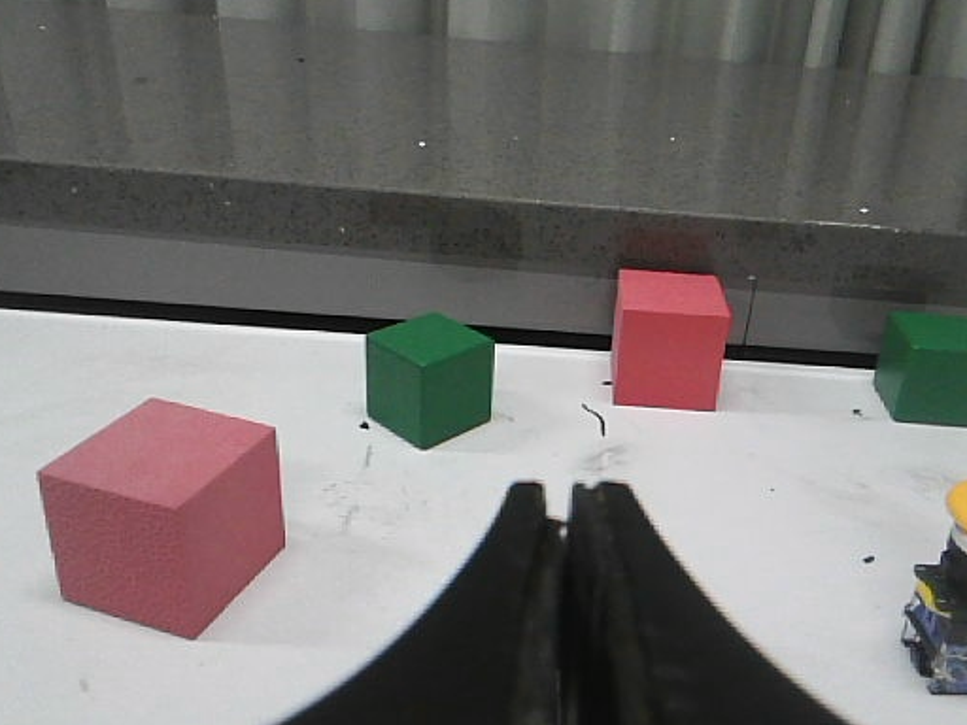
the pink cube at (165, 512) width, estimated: 9.3 centimetres
